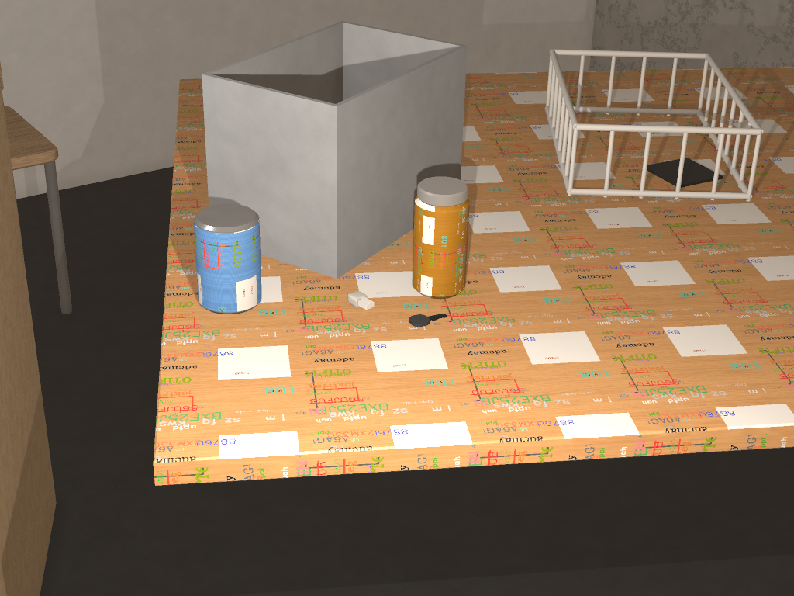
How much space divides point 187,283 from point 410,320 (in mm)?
283

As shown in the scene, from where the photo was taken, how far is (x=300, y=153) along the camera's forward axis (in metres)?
1.463

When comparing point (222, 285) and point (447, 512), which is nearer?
point (222, 285)

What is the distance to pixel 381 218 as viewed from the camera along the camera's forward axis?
1.562 metres

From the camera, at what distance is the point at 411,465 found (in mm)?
1208

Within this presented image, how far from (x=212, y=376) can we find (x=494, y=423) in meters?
0.302

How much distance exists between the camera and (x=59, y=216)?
10.384 feet

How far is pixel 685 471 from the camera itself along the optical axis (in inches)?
107.19

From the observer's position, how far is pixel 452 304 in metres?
1.457

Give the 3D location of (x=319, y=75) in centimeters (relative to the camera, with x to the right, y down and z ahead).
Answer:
(-10.7, -30.6, 170.0)

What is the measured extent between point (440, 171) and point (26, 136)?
1828 mm

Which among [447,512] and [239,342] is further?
[447,512]

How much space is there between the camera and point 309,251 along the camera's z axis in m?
1.516

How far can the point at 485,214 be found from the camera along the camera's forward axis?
1.689 metres

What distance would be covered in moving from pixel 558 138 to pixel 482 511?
3.132ft

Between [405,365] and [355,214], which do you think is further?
[355,214]

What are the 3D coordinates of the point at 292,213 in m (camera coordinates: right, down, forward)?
(-0.127, -0.104, 1.506)
